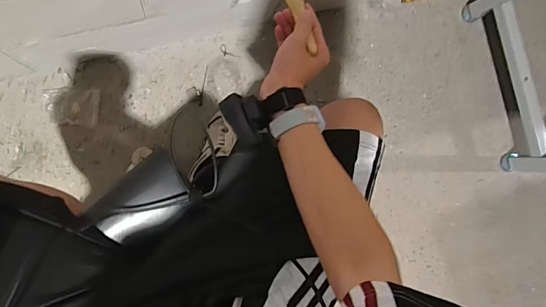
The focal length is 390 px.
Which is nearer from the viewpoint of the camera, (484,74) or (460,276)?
(460,276)

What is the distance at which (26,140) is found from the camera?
2.814 feet

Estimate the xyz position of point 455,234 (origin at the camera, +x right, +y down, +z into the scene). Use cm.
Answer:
(49.6, 22.1, 114.5)

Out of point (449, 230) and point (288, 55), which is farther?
point (449, 230)

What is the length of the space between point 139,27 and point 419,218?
866mm

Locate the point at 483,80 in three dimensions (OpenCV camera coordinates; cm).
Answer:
(60.2, -21.2, 120.4)

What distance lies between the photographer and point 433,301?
1.152ft

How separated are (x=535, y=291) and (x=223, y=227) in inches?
45.04

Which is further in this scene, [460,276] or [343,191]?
[460,276]

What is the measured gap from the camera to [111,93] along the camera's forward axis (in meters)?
0.909

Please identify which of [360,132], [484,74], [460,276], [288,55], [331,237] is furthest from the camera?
[484,74]

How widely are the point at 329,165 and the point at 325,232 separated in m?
0.071

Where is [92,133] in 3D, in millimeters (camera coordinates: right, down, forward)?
(-431, -48, 899)

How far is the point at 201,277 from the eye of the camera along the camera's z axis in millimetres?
454

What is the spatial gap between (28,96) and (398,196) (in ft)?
3.153

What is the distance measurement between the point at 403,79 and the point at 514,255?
0.601 m

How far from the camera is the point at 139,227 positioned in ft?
1.740

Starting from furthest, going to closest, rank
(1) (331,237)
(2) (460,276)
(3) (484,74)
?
(3) (484,74), (2) (460,276), (1) (331,237)

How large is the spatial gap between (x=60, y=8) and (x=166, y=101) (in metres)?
0.346

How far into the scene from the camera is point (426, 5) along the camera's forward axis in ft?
3.775

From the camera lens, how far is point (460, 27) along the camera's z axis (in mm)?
1188

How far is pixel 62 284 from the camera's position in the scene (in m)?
0.444

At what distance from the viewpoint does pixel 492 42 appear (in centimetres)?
117.9
